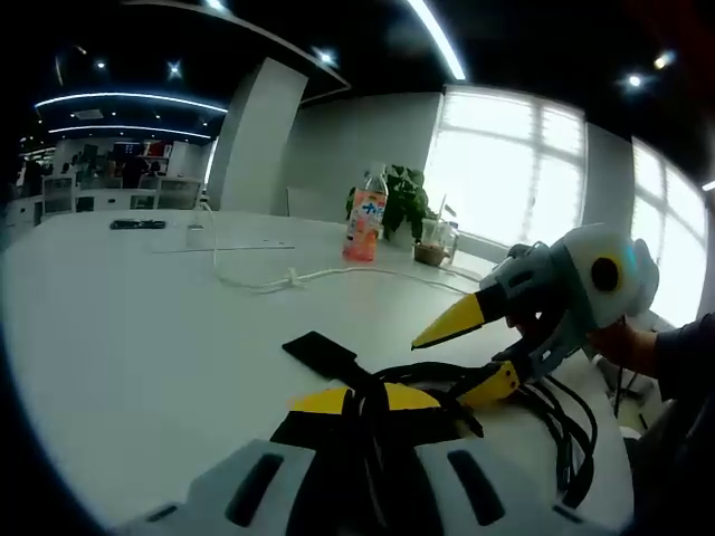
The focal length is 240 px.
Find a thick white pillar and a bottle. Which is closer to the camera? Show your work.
Thick white pillar: pixel (244, 179), depth ≈ 220.7 cm
Bottle: pixel (371, 198), depth ≈ 42.3 cm
Compare the depths: 42.3 < 220.7
Answer: bottle
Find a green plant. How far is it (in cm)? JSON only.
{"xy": [408, 201], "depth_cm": 78.6}
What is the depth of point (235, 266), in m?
0.280
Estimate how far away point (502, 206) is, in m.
1.945
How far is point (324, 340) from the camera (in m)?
0.173
